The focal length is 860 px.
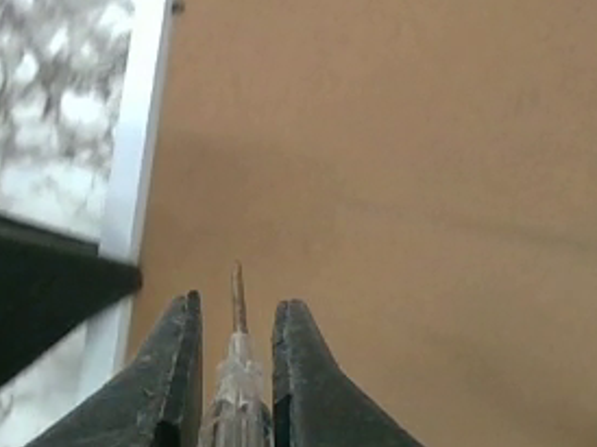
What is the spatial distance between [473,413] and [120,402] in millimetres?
179

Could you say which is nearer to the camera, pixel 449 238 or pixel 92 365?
pixel 449 238

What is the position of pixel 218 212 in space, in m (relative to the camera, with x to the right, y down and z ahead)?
(-0.031, -0.004, 0.328)

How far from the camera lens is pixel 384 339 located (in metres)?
0.28

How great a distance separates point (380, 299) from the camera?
28.2 centimetres

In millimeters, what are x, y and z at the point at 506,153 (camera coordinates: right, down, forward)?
(65, -22, 267)

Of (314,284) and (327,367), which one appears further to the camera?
(314,284)

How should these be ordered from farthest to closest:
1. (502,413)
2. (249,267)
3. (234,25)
(234,25) > (249,267) > (502,413)

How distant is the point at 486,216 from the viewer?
0.27m

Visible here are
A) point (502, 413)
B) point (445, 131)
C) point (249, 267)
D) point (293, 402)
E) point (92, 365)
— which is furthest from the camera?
point (92, 365)

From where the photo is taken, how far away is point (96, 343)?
0.37 meters

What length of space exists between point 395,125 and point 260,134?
0.188 feet

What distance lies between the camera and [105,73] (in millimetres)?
405

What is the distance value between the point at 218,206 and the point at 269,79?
0.170 feet

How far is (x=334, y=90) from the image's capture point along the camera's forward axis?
308 millimetres

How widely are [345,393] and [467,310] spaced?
0.560 feet

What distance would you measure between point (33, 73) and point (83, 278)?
6.44 inches

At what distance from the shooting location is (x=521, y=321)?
0.26m

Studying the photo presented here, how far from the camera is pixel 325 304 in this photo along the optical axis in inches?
11.55

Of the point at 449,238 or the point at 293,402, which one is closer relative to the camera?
the point at 293,402

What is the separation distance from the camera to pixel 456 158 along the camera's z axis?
27.7cm

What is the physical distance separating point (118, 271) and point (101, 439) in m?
0.25

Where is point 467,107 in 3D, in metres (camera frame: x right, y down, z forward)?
(0.055, -0.037, 0.277)
